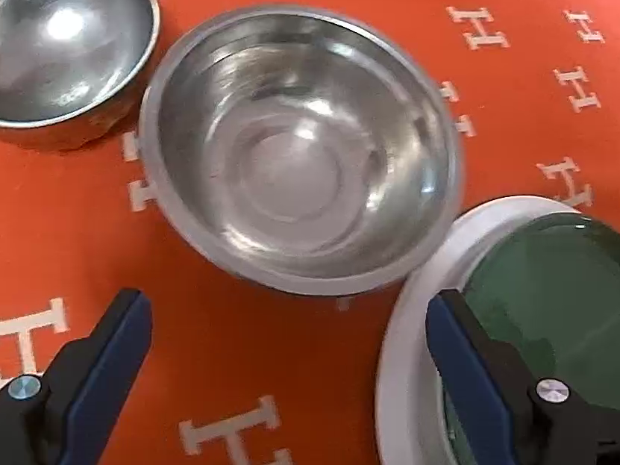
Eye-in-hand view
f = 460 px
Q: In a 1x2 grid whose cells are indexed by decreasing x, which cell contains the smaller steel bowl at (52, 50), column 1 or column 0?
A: column 1
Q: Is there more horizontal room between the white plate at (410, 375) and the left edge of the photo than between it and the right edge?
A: yes
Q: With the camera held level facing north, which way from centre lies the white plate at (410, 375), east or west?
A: east
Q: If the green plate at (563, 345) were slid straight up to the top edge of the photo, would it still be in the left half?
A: no
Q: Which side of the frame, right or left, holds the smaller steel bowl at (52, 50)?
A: left
